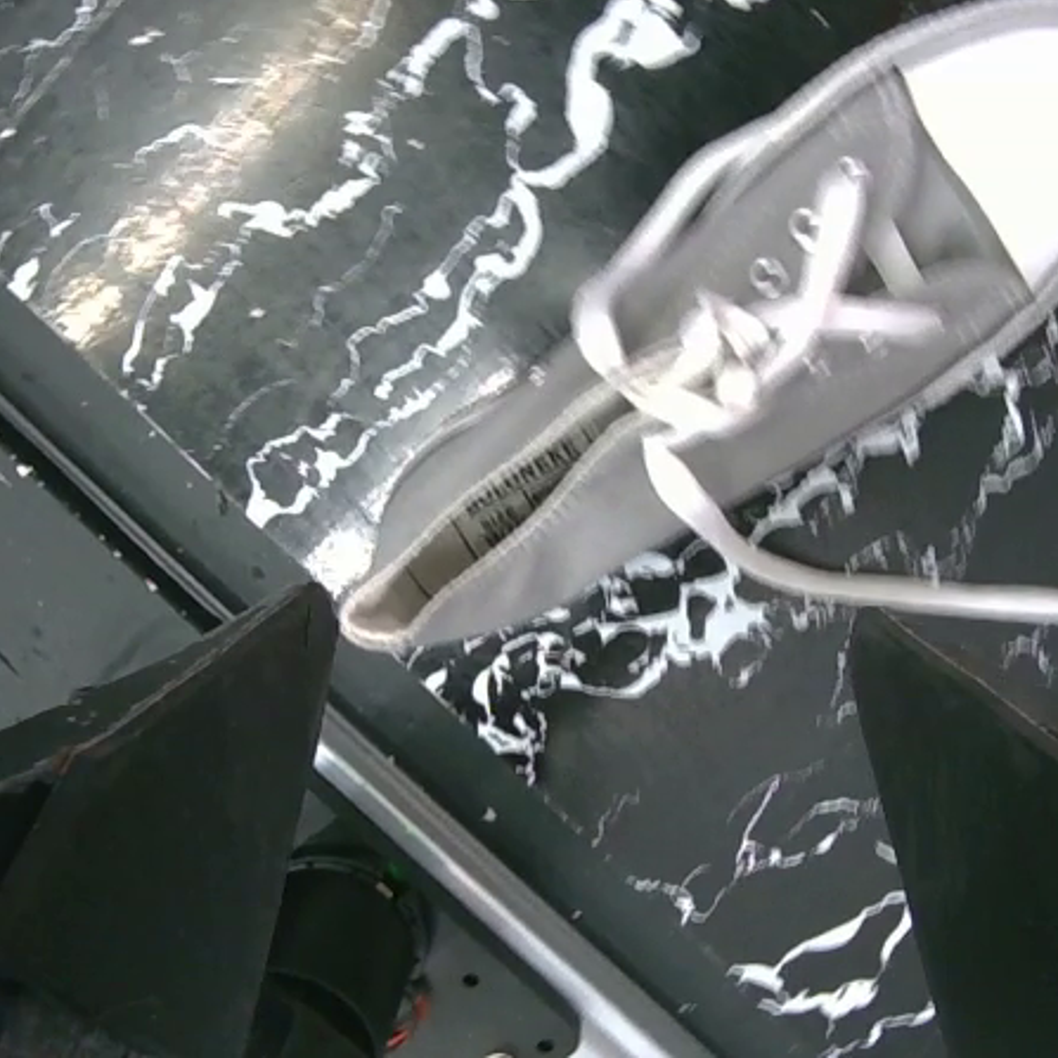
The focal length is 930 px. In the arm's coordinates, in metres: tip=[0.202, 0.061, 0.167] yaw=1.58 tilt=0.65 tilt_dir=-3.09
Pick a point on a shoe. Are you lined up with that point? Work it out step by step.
Shoe: pixel (862, 247)
Going straight down, the gripper lands at: (597, 489)
Offset right in the picture ≈ 0.067 m
Offset up in the picture ≈ 0.062 m
Picture right, in the arm's axes = (cos(yaw), sin(yaw)) = (cos(1.58), sin(1.58)) = (-0.009, 1.000)
Picture up, in the arm's axes = (-sin(yaw), cos(yaw)) = (-1.000, -0.009)
Move = offset right × picture right + offset up × picture up = 0.067 × (-0.009, 1.000) + 0.062 × (-1.000, -0.009) = (-0.063, 0.066) m
Goal = tip + move = (0.202, 0.061) + (-0.063, 0.066) = (0.139, 0.127) m
Length of the move = √((-0.063)² + 0.066²) = 0.091 m
Lined up (within 0.02 m)? 0.091 ≥ 0.02, so no
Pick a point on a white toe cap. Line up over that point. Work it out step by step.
White toe cap: pixel (1033, 112)
Going straight down, the gripper lands at: (597, 489)
Offset right in the picture ≈ 0.111 m
Offset up in the picture ≈ 0.096 m
Picture right, in the arm's axes = (cos(yaw), sin(yaw)) = (cos(1.58), sin(1.58)) = (-0.009, 1.000)
Picture up, in the arm's axes = (-sin(yaw), cos(yaw)) = (-1.000, -0.009)
Move = offset right × picture right + offset up × picture up = 0.111 × (-0.009, 1.000) + 0.096 × (-1.000, -0.009) = (-0.097, 0.110) m
Goal = tip + move = (0.202, 0.061) + (-0.097, 0.110) = (0.105, 0.171) m
Length of the move = √((-0.097)² + 0.110²) = 0.147 m
Already lined up (within 0.02 m)? 0.147 ≥ 0.02, so no
